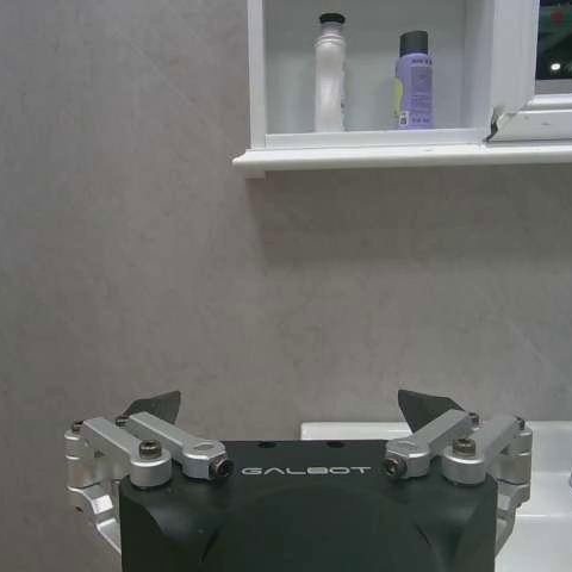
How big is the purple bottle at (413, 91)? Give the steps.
Real size ≈ 11.9 cm
Edges: (412, 31), (414, 129)
Size in the image = √((414 - 412)² + (129 - 31)²) = 98 px
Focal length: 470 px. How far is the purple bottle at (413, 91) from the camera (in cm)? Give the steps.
Depth = focal length × real size / size in the image = 470 × 11.9 / 98 = 57.1 cm
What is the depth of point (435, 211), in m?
0.659
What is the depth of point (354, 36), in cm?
63.0
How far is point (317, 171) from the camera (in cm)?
66.1
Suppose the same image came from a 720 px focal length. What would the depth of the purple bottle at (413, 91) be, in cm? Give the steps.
Depth = focal length × real size / size in the image = 720 × 11.9 / 98 = 87.4 cm
